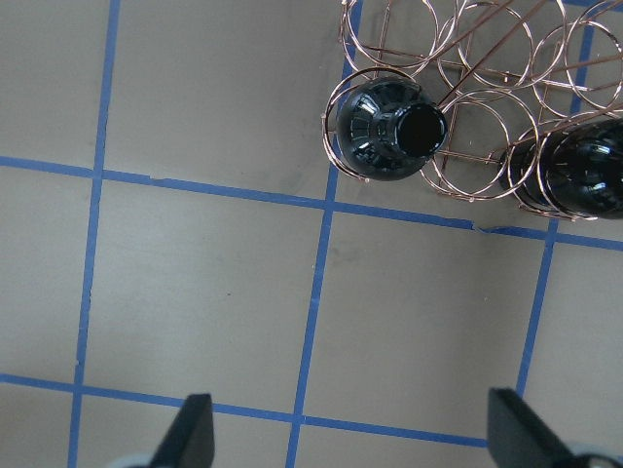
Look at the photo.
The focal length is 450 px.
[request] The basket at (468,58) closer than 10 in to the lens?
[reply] Nope
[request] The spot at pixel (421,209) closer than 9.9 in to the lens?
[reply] Nope
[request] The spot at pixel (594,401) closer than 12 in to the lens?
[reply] Nope
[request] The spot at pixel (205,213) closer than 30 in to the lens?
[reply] Yep
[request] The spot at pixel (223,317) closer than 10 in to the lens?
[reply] Nope
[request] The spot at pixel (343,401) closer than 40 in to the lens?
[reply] Yep
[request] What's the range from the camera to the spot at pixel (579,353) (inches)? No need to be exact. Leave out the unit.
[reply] 19
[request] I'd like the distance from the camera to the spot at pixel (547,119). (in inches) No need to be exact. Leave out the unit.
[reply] 18
